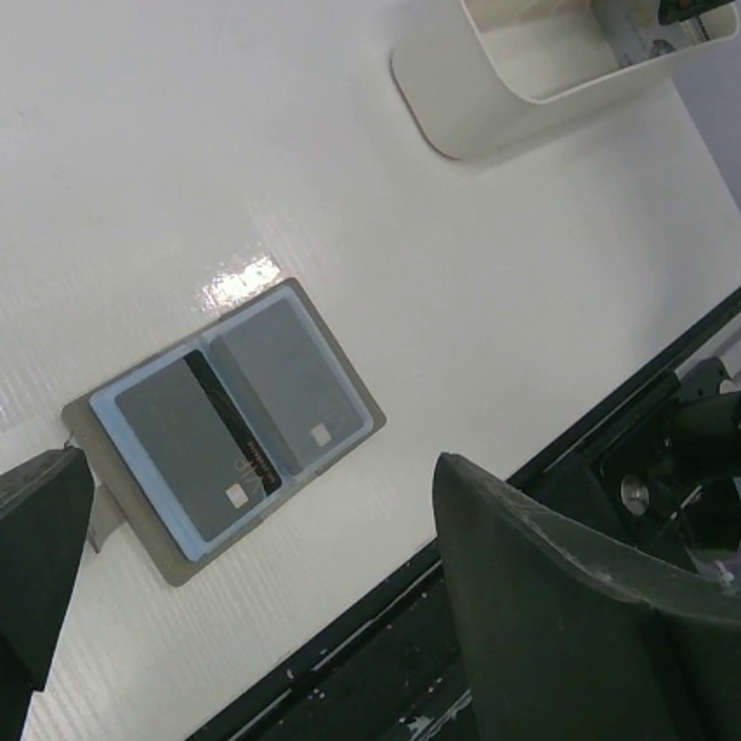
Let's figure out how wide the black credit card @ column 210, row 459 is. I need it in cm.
5.2 centimetres

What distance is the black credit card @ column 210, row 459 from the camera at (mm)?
343 millimetres

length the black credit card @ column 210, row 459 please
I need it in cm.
8.4 centimetres

